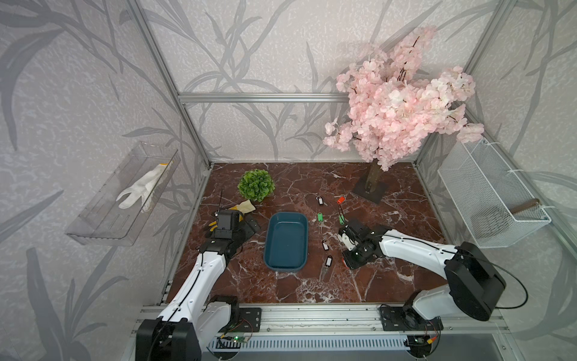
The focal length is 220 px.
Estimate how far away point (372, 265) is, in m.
0.87
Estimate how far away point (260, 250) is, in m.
0.92
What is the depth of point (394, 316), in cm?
75.0
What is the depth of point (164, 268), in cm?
90.2
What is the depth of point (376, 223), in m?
0.99
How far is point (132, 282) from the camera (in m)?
0.73
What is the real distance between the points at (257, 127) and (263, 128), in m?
0.03
